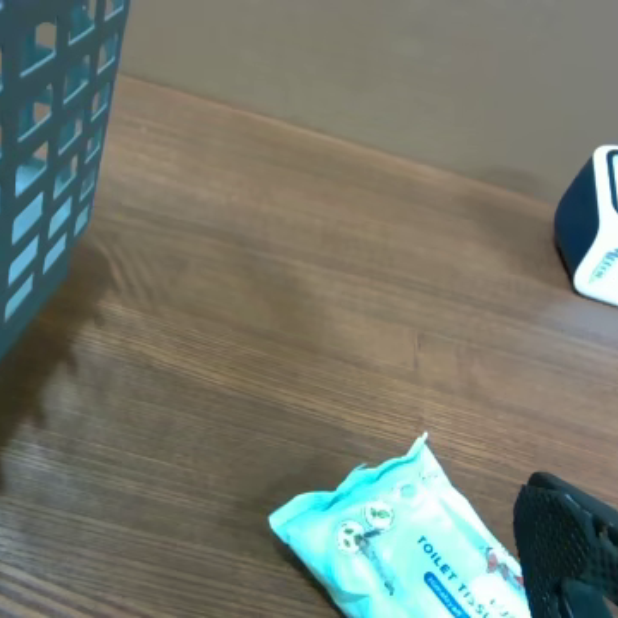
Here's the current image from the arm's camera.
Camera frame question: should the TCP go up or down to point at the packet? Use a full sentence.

For the fingers to point right at the packet, the wrist-cam view says move down.

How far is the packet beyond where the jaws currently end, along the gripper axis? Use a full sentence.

The along-axis distance from the fingertips to the packet works out to 8.7 centimetres.

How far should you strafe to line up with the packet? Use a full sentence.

For the fingers to line up with the packet, the hand should shift 6.3 centimetres right.

